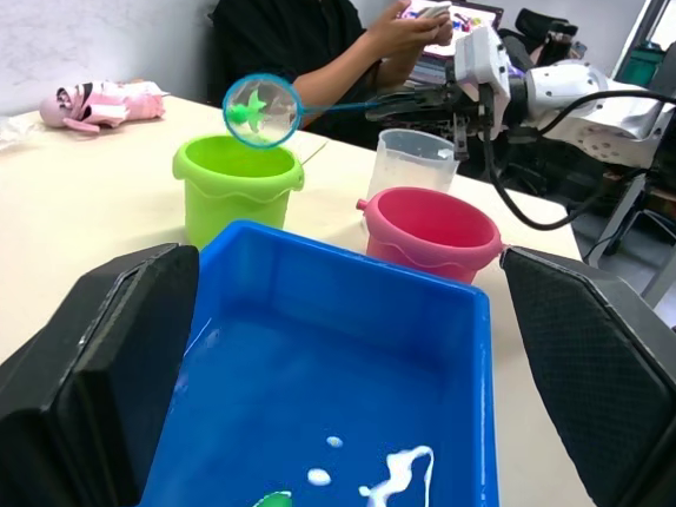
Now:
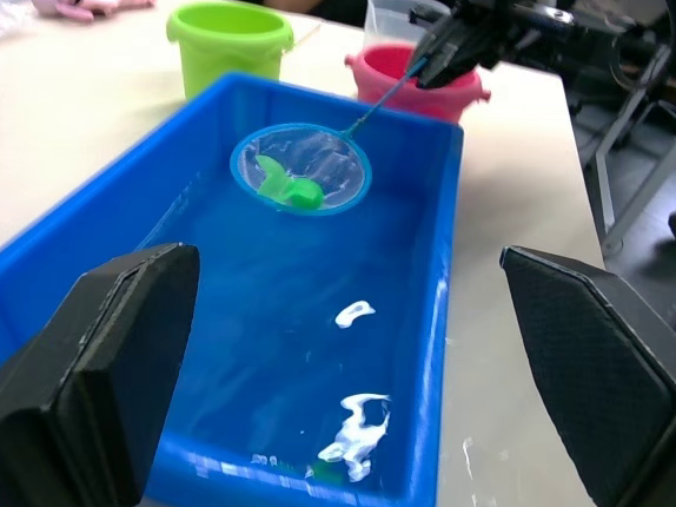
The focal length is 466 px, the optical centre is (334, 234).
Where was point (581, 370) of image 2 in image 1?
on the gripper
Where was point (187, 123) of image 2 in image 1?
hidden
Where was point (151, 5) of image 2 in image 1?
[159, 118]
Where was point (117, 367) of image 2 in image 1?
on the gripper
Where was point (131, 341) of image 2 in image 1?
on the gripper
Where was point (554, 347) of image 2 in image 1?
on the gripper
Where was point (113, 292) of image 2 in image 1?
on the gripper
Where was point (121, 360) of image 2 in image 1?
on the gripper
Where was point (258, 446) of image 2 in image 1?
out of view
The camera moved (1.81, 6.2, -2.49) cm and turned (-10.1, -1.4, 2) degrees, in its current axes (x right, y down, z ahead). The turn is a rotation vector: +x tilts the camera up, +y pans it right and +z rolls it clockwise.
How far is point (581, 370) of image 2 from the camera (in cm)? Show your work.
Same point in image 1: it moves with the camera, so can't triangulate
Depth by eye ~ 7.2 cm
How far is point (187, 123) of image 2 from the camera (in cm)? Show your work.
Same point in image 1: hidden, so can't triangulate
Depth by eye ~ 32.2 cm
